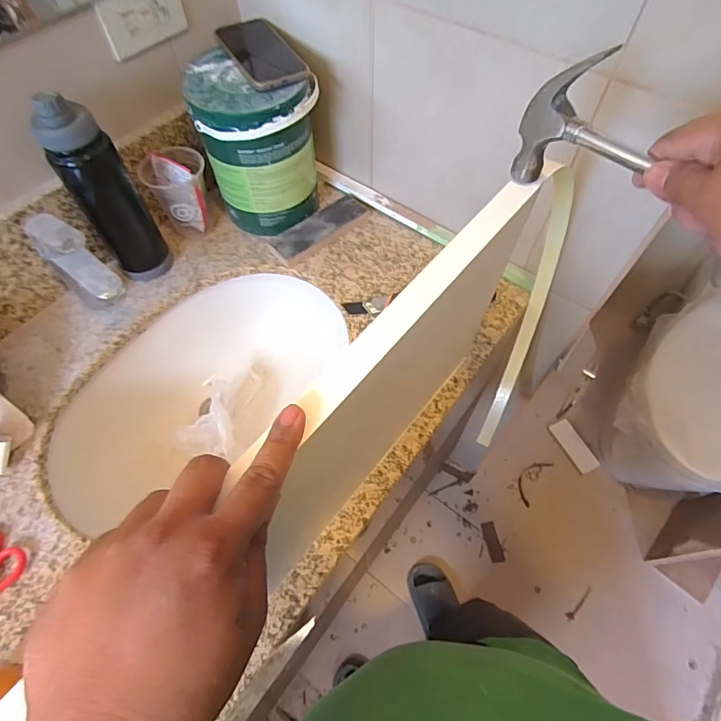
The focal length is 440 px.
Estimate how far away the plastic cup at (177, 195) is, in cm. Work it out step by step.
Edge pixels: (178, 146), (178, 229)
Physical size ~ 13.6 cm
Size in the image = 229 - 146 = 83 px
Depth = focal length * physical size / size in the image = 440 * 13.6 / 83 = 72.1 cm
